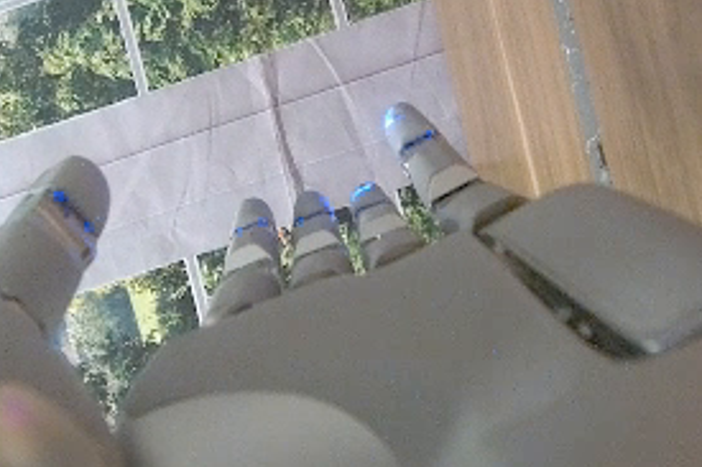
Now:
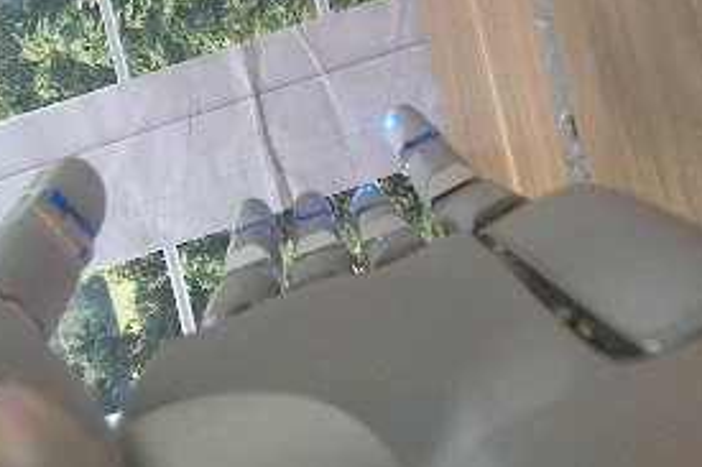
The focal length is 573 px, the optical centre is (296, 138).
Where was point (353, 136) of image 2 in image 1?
[372, 146]
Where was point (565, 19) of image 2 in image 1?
[594, 47]
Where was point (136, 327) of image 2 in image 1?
[158, 337]
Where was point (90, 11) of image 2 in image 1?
[110, 24]
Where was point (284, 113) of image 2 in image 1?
[302, 124]
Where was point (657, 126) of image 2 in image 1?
[691, 163]
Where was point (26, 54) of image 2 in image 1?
[47, 67]
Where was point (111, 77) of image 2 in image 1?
[130, 90]
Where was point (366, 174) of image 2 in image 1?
[382, 183]
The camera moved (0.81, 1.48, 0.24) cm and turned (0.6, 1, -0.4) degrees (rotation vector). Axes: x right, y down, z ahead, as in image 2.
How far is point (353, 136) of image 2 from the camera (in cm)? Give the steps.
Match in image 1: (372, 146)
Lens distortion: small
Corrected for the turn = (372, 146) rotated by (-0.6, -1, 0.4) degrees = (362, 152)
Shift in y = 152 − 136 = 16 px
Pixels from centre = 152 − 138 = 14 px
Depth = (focal length × move down − pixels from centre × move ahead) ÷ shift = (573 × 1.48 − 14 × 0.24) ÷ 16 = (848.04 − 3.36) ÷ 16 = 844.68 ÷ 16 = 52.8 cm
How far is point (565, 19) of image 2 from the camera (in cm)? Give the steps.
Match in image 1: (594, 47)
Lens distortion: small, but non-square pixels can throw off triangulation
Depth by eye ≈ 24.3 cm
